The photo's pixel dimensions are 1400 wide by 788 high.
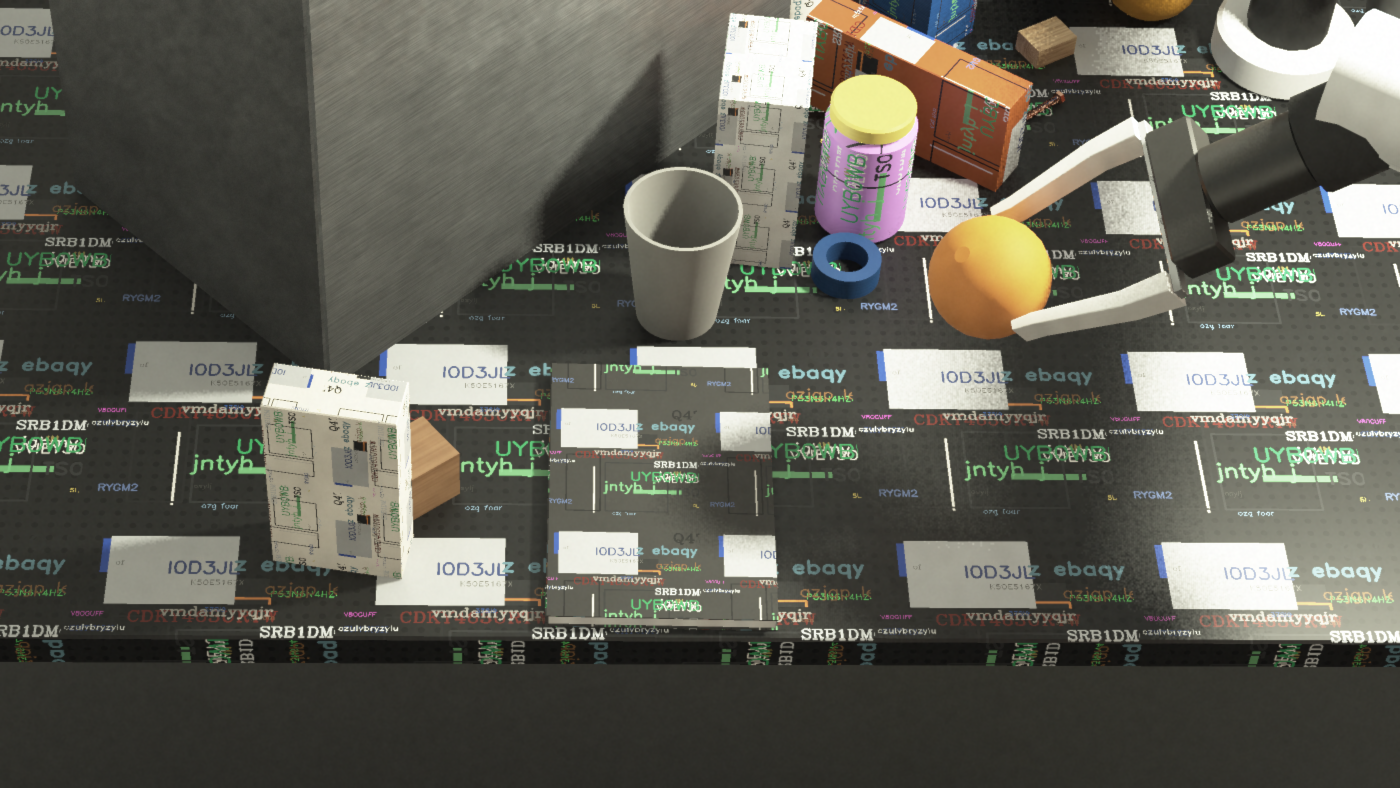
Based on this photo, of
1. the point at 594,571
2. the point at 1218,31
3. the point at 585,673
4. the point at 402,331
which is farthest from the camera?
the point at 585,673

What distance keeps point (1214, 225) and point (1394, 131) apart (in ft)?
0.430

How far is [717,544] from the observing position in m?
2.051

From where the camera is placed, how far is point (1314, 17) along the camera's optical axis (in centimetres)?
237.2

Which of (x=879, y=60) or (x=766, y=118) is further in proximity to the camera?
(x=879, y=60)

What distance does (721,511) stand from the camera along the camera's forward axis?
207.1 cm

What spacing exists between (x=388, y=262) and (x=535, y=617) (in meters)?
0.284

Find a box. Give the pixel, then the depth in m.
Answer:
(765, 131), 2.146 m

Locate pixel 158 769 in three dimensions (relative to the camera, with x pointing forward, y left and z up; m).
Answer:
(2.811, 0.512, -0.355)

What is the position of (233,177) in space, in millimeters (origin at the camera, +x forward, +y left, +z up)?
(2071, 325, 151)

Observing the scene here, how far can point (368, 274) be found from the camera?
209.9cm

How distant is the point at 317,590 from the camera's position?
2.021 metres

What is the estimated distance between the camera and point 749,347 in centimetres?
219.4

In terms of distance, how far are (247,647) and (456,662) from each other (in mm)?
141

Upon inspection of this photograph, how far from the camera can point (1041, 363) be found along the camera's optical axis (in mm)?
2199

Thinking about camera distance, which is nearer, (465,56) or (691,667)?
(465,56)

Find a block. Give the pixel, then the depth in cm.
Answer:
(1046,42), 241.2 cm

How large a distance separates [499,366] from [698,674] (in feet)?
2.694

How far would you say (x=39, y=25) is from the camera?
238.8 centimetres
